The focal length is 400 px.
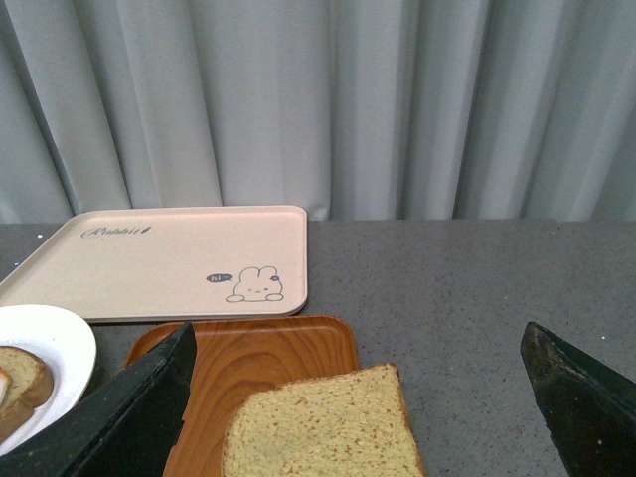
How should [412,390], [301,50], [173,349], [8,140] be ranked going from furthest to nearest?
[8,140] → [301,50] → [412,390] → [173,349]

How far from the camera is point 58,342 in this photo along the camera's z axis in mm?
399

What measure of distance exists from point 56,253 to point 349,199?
449mm

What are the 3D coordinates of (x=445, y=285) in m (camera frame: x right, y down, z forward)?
(0.160, 0.053, 0.496)

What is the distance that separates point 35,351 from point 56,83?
1.144 ft

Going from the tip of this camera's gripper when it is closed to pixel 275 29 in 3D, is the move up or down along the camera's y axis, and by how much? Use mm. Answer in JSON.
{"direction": "up", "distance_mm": 296}

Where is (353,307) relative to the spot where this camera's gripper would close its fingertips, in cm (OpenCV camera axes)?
(3.3, 5.3, 36.2)

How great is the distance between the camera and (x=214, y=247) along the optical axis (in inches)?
22.65

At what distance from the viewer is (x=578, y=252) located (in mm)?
557

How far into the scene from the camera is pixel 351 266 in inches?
21.10

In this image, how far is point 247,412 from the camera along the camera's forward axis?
320 mm

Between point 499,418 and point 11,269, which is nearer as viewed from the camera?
point 499,418

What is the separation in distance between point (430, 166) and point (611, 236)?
0.957 feet

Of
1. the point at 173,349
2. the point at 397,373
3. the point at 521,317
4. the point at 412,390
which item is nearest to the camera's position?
the point at 173,349

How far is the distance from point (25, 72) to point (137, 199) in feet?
0.732

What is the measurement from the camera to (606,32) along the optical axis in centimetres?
51.2

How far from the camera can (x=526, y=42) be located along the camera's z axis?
524 mm

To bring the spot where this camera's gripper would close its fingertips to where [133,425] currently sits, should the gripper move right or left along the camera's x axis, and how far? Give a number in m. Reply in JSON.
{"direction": "left", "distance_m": 0.042}

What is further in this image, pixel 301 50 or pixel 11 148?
pixel 11 148

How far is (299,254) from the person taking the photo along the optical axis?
1.817ft

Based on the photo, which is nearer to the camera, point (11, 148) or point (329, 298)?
point (329, 298)

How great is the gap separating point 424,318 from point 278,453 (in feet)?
0.748

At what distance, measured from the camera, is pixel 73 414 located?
2.66 inches

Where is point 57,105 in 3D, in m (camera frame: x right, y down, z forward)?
(-0.356, -0.187, 0.534)

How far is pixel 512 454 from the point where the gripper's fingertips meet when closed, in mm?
293

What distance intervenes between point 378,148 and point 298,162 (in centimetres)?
12.2

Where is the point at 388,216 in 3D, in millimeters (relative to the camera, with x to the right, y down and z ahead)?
(114, -44, 651)
